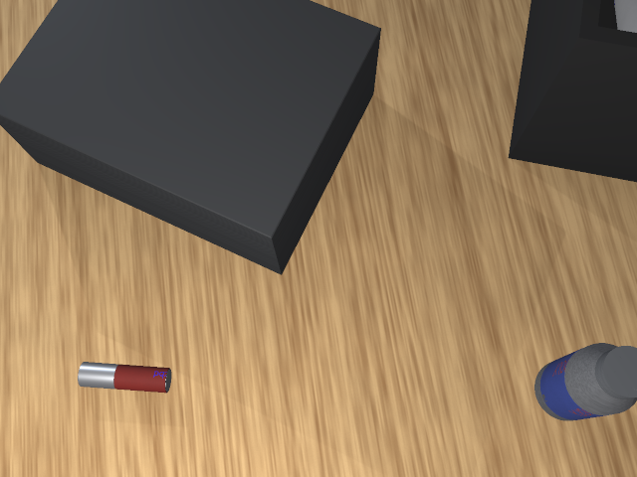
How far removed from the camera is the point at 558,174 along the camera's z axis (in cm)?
56.0

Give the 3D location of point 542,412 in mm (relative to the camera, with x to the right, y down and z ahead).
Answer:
(165, 128, 502)

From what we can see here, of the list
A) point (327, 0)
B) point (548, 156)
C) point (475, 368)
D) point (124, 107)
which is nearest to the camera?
point (124, 107)

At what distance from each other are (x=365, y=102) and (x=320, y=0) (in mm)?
120

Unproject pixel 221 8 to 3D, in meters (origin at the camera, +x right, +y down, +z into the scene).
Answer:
(-0.071, -0.169, 0.502)

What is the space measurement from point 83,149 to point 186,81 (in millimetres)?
86

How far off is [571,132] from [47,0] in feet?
1.542

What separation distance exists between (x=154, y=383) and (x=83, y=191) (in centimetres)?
17.6

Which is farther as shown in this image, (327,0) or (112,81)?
(327,0)

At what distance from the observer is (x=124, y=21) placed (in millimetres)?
500

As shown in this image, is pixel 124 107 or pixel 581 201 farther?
pixel 581 201

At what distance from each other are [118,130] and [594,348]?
34.6cm

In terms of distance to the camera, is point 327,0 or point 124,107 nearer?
point 124,107

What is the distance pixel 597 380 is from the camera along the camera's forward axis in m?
0.407

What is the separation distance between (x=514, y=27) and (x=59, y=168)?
1.335 feet

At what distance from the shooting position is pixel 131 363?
51.9 cm

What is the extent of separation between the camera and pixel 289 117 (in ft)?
1.553

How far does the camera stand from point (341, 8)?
61.3 cm

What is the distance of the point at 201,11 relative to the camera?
0.501 m

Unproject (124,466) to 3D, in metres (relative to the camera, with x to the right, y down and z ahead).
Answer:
(-0.140, 0.166, 0.496)

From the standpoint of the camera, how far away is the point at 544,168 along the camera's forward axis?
562mm

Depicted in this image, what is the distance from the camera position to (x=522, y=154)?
1.817 feet

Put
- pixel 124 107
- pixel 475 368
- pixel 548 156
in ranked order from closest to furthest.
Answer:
pixel 124 107, pixel 475 368, pixel 548 156
